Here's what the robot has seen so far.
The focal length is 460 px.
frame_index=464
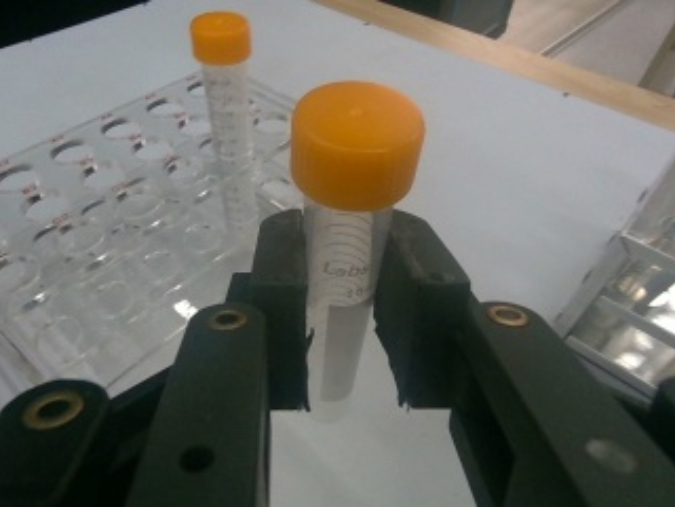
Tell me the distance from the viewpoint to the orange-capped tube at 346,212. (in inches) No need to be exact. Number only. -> 3
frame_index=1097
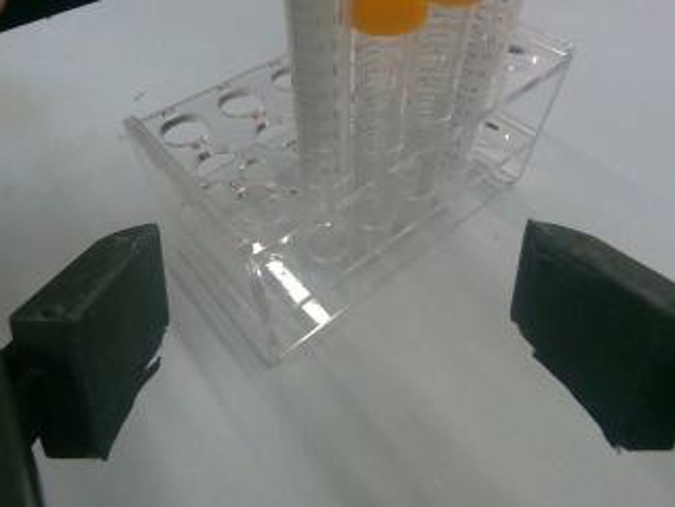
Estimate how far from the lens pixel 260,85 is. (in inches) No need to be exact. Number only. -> 7
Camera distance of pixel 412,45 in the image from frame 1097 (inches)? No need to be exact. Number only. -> 5
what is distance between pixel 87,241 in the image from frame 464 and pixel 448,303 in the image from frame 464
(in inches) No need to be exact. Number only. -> 5
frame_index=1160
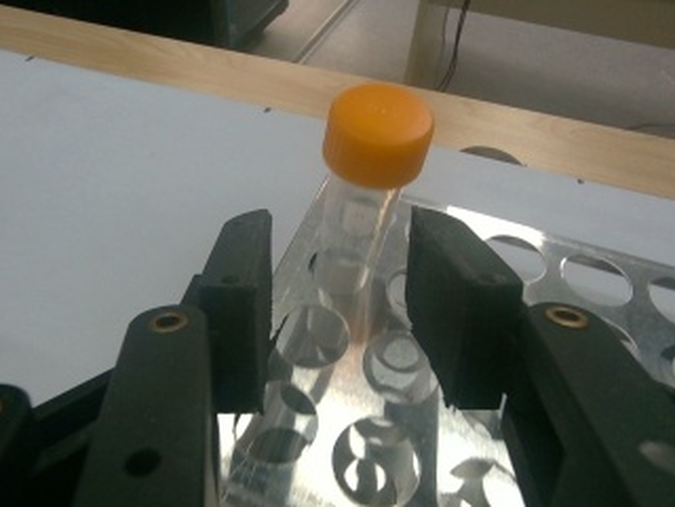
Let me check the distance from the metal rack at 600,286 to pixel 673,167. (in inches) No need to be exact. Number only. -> 7
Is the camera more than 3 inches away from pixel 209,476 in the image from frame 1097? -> yes
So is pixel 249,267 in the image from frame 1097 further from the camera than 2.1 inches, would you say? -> yes
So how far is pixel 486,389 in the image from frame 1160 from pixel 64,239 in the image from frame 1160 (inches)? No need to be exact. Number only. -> 9
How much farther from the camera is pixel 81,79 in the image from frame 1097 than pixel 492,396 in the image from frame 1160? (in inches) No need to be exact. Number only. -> 9
